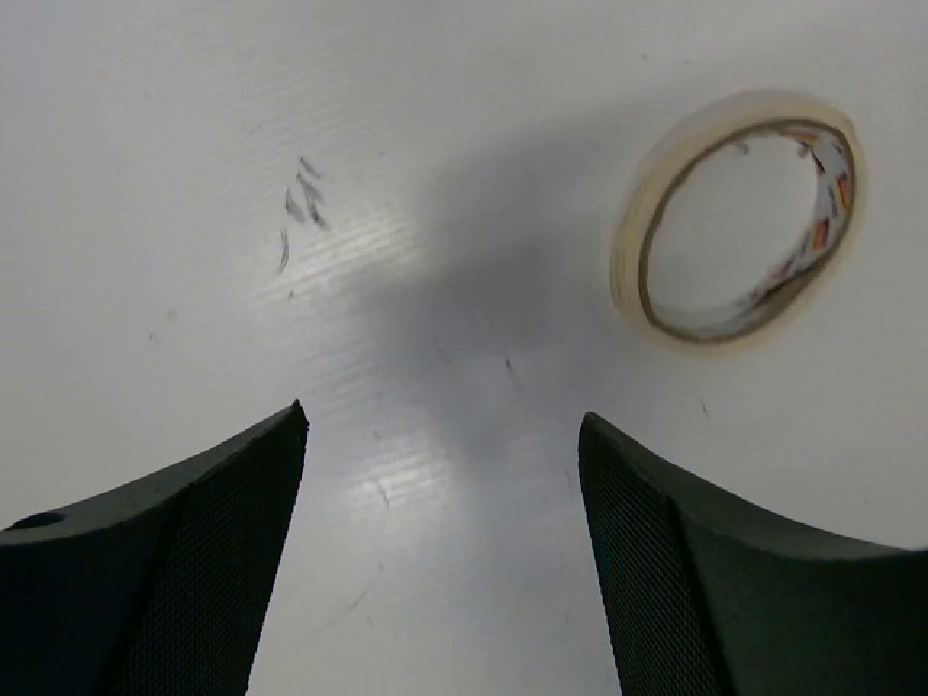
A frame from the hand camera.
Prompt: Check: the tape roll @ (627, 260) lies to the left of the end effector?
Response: No.

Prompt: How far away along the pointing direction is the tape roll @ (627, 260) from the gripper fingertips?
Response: About 3.1 inches.

